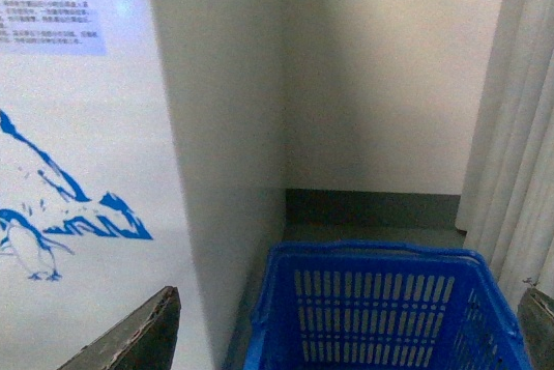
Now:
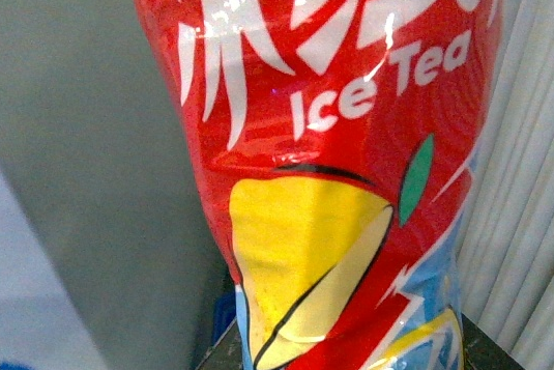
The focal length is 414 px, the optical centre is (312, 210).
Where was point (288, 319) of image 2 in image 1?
moved
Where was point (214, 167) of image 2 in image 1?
moved
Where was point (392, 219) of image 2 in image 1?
moved
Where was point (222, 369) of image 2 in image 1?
on the gripper
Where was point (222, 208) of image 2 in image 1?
moved
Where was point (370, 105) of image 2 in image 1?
out of view
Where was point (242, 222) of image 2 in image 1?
moved
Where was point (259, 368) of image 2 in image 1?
moved
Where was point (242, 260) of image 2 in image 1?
moved
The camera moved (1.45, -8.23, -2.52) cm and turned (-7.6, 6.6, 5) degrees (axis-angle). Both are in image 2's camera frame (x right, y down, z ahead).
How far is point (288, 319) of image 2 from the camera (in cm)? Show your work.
In image 1: it moved, so can't triangulate
Depth by eye ≈ 6.3 cm
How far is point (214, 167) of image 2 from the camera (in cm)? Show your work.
In image 1: it moved, so can't triangulate
Depth by eye ≈ 6.4 cm
